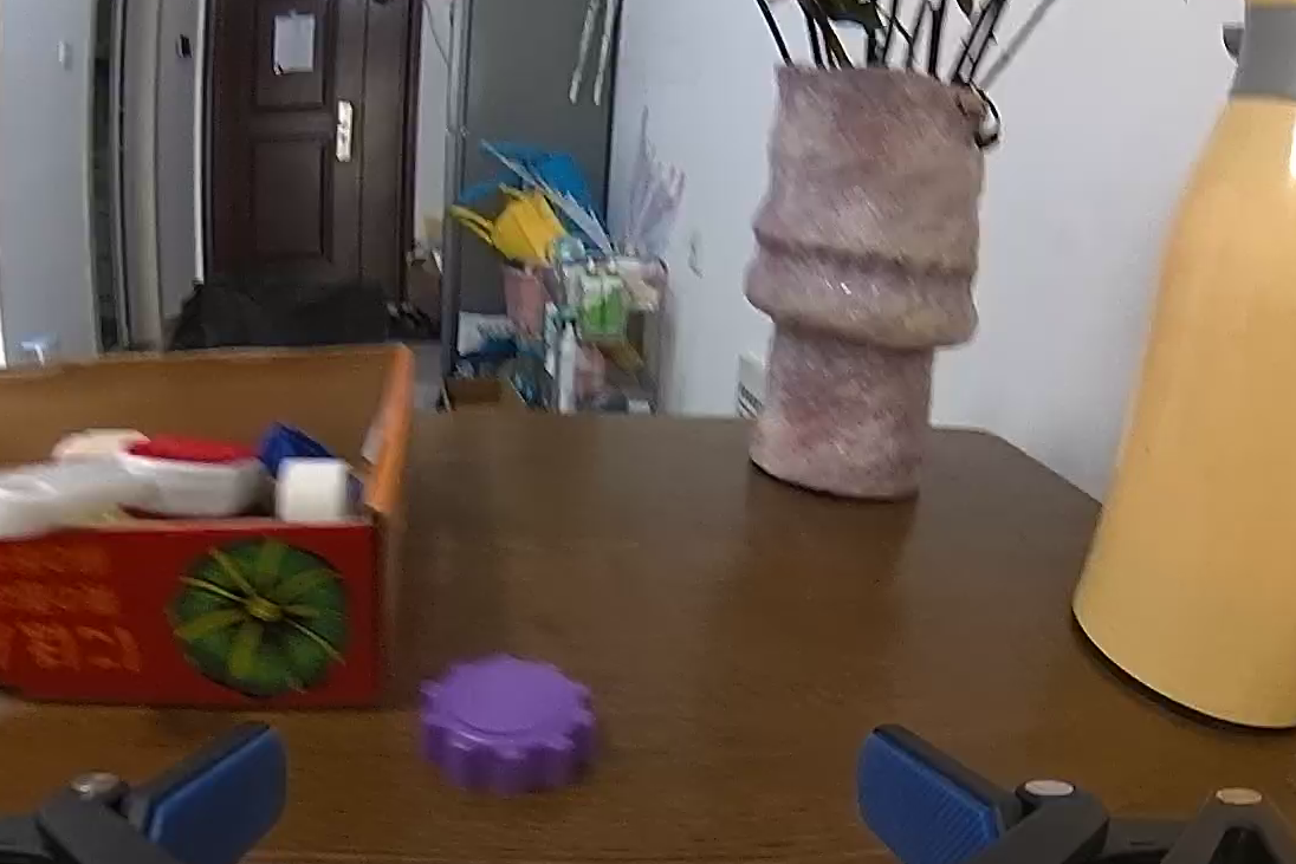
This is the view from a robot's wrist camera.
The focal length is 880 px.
In reality, the purple lid located at column 503, row 723 is 5.3 cm wide.
The distance from the camera to the purple lid located at column 503, row 723 is 26.1 cm.
Measured from the camera, the closer of the pink vase and the red-and-orange cardboard box is the red-and-orange cardboard box.
From the purple lid located at column 503, row 723 to the red-and-orange cardboard box located at column 135, row 611 it is 12.4 cm.
